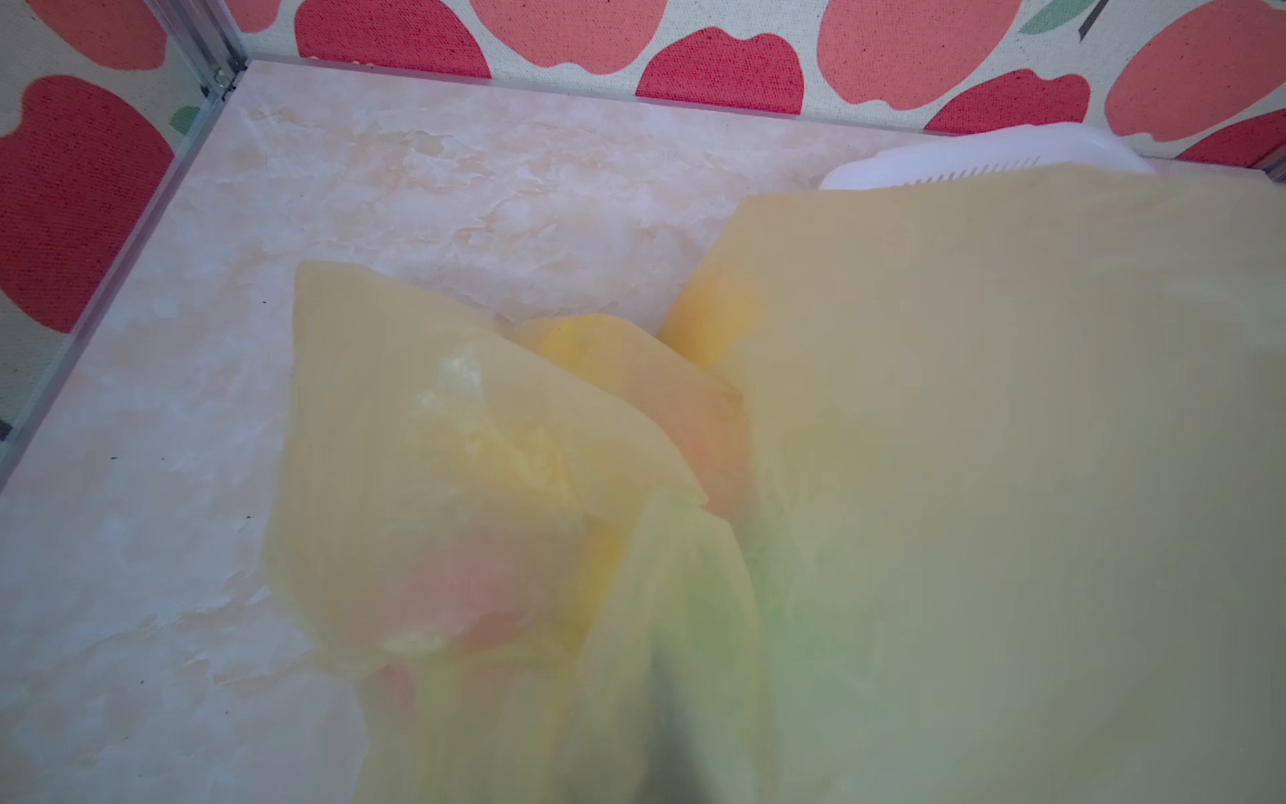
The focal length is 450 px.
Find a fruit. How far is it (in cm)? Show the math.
Pixel: (712, 68)
Edge pixels: (652, 59), (803, 76)
Span in the image = sqrt((803 - 652)^2 + (76 - 59)^2) = 152 px
Actual span: about 16.0 cm
Depth = focal length * actual span / span in the image = 450 * 16.0 / 152 = 47.4 cm
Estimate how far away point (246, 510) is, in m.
0.26
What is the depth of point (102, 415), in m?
0.27
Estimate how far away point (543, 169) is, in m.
0.40
